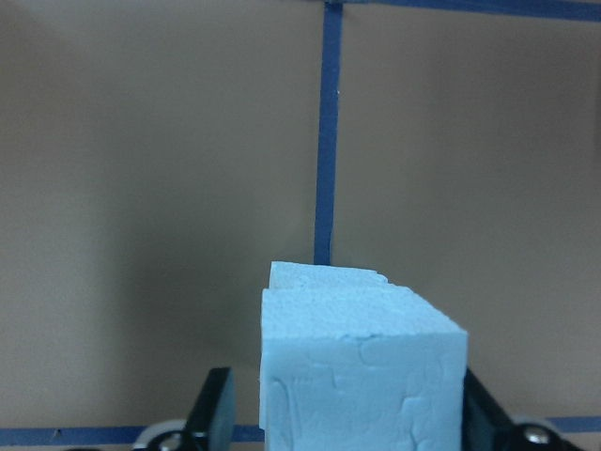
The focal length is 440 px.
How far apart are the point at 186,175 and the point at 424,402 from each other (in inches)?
6.31

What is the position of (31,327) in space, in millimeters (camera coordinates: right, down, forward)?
(-143, 53, 229)

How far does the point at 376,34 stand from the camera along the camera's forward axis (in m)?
0.230

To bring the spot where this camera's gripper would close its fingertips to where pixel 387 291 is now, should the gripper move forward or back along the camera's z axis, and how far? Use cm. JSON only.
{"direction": "forward", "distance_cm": 2.2}

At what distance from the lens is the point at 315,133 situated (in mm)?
232

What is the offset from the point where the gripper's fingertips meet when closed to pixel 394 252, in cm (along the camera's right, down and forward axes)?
(3.8, -4.4, 8.1)

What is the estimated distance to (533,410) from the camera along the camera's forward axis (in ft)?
0.839

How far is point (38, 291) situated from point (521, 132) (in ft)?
0.899

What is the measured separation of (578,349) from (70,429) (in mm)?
291

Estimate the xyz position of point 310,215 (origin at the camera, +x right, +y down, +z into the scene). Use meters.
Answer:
(0.004, -0.006, 0.235)

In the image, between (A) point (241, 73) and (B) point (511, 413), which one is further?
(A) point (241, 73)

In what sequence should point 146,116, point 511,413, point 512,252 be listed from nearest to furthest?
point 511,413
point 146,116
point 512,252

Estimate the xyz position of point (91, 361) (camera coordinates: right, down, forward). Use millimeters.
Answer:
(-113, 72, 233)

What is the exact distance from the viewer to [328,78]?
230 millimetres

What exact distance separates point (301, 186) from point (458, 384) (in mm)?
133

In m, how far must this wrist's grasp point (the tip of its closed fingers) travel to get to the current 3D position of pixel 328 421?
0.035

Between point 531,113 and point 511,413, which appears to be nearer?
point 511,413

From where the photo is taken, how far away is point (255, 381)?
0.241 meters

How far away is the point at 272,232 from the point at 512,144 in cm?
14.1

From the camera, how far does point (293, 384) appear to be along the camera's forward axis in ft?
0.407

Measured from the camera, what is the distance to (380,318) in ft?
0.469

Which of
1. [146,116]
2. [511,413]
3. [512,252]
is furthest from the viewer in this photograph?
[512,252]

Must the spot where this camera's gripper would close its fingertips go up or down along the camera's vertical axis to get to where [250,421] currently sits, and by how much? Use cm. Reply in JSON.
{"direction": "down", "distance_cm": 5.0}

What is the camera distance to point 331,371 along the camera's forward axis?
0.125 meters

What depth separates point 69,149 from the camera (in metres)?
0.223

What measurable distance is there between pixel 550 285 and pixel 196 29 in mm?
240
